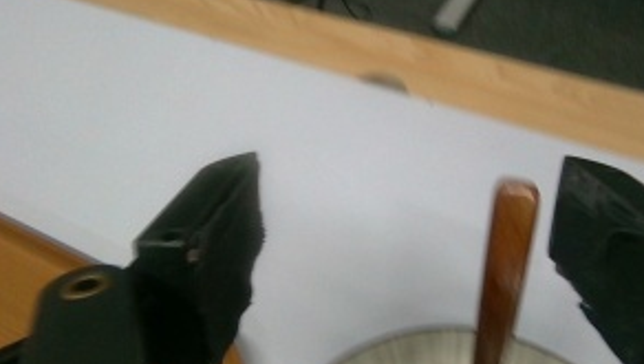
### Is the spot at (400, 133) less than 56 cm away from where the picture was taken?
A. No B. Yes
B

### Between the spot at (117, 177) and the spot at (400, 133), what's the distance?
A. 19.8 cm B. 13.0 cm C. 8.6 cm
A

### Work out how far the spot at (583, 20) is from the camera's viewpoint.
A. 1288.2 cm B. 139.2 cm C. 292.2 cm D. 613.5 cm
B

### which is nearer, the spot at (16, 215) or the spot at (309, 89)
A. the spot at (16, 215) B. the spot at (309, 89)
A

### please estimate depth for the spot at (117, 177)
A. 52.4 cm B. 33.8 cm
B

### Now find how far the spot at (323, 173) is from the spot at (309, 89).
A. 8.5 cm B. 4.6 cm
A

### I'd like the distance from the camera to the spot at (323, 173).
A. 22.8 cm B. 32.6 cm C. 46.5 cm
B

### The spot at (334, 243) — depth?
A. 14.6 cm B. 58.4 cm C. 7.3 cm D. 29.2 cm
D

